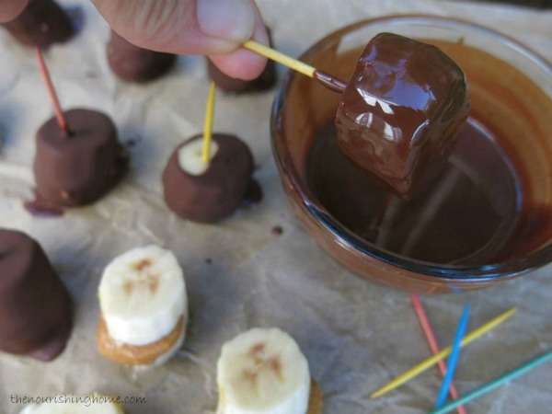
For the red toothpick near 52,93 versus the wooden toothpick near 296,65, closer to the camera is the wooden toothpick.
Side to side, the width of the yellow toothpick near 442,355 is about 0.002 meters.
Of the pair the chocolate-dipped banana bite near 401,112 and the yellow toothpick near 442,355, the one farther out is the yellow toothpick.
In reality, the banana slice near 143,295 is 0.033 meters wide.
